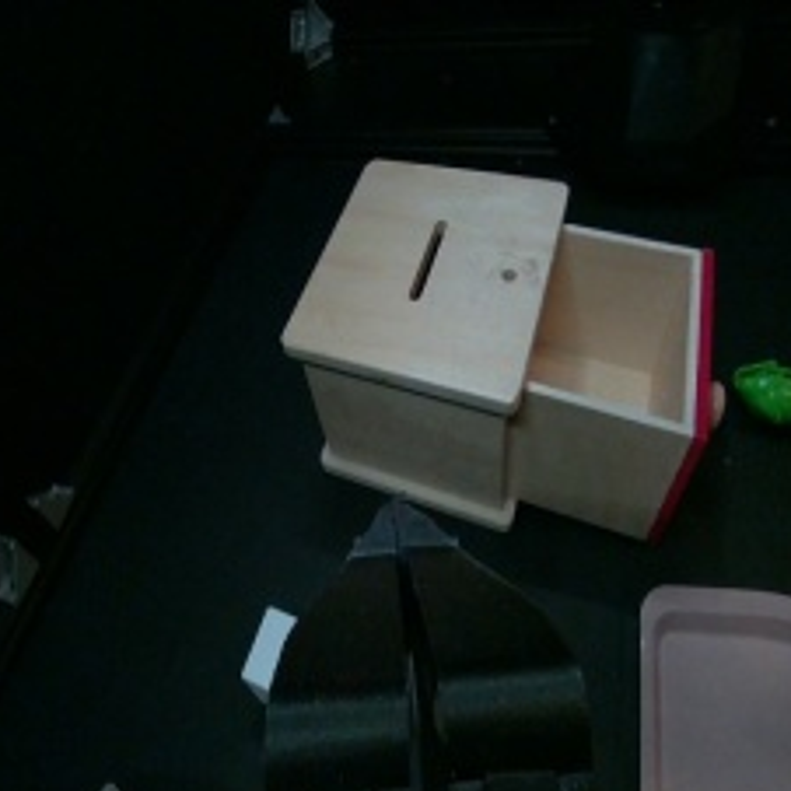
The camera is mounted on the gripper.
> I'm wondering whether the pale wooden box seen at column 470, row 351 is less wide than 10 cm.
No
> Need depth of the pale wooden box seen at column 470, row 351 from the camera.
31.3 cm
